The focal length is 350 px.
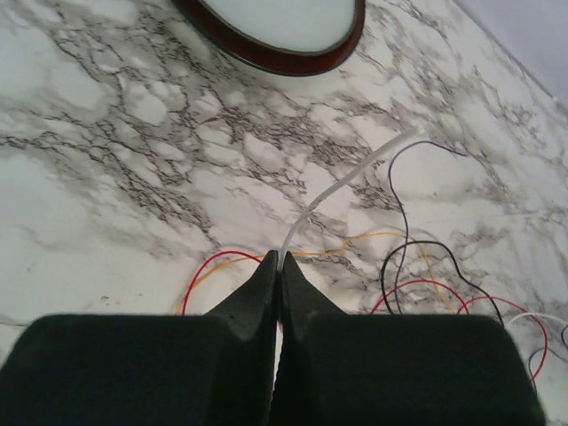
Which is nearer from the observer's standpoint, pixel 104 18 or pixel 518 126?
pixel 104 18

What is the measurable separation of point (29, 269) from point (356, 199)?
0.250 m

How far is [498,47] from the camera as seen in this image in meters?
0.504

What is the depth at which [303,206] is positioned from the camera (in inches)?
11.48

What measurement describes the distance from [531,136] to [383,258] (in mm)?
372

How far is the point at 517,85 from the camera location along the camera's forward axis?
51.8cm

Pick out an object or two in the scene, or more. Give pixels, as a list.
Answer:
- thin white zip tie [333,190]

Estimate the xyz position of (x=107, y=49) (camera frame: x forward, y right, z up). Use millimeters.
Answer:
(230, -118, 110)

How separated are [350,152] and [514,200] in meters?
0.290

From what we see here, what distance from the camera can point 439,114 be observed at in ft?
1.339

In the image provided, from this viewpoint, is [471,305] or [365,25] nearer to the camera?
[365,25]

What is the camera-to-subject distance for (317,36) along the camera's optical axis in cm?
29.6

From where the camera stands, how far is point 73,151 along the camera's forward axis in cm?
21.1

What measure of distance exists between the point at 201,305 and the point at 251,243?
0.188 ft

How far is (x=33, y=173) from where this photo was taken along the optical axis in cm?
20.0

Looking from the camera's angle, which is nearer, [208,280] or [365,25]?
[208,280]

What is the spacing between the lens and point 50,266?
198 millimetres

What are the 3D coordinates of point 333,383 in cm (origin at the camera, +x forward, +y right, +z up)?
(3.0, 0.4, -1.5)
